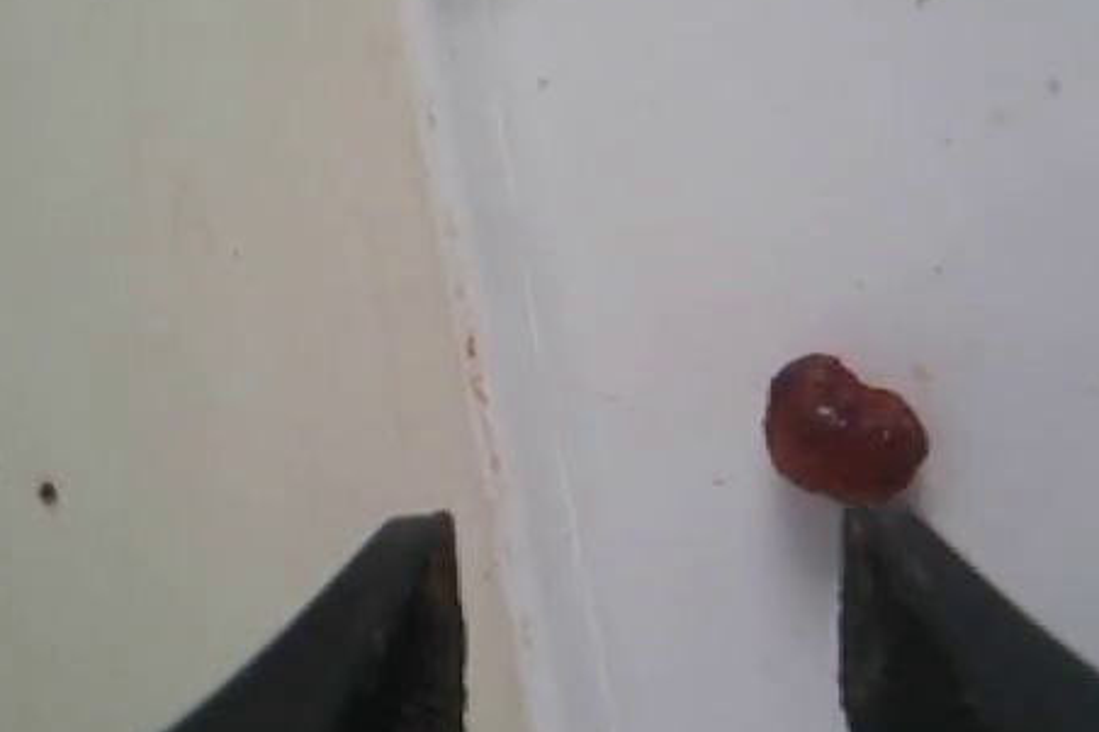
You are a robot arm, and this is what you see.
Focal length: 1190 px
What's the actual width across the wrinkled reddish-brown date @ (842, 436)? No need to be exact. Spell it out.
twenty-four millimetres
